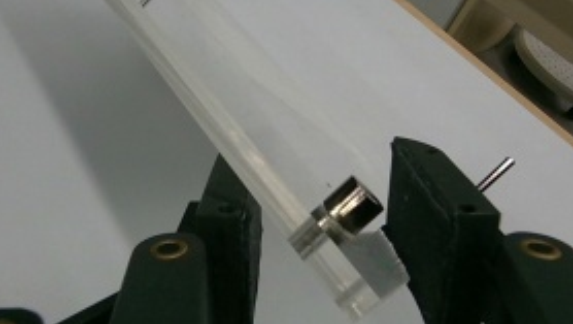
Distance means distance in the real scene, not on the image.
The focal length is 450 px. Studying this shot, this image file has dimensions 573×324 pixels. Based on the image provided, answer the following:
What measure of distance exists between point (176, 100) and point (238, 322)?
0.23 metres

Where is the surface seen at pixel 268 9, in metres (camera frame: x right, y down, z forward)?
(-0.016, -0.139, 0.403)

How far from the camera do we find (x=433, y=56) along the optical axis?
1.428 ft

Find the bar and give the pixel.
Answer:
(163, 54)

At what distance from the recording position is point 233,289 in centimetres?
7.8

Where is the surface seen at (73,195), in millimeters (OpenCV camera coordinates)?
(-109, 17, 230)

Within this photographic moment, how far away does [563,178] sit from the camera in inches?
14.57

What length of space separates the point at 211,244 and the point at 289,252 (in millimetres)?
174

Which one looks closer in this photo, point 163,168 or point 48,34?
point 163,168

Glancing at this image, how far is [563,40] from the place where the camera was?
1.27 m

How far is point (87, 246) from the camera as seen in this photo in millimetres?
215

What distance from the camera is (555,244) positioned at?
7.0 centimetres

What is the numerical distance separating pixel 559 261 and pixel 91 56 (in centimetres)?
30.0

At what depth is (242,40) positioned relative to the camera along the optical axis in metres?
0.36

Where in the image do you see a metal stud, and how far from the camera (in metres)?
[347, 207], 0.087 metres

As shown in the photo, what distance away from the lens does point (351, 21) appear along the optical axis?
17.03 inches

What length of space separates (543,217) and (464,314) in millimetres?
297

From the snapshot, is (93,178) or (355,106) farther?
(355,106)

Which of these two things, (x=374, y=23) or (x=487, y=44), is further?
(x=487, y=44)
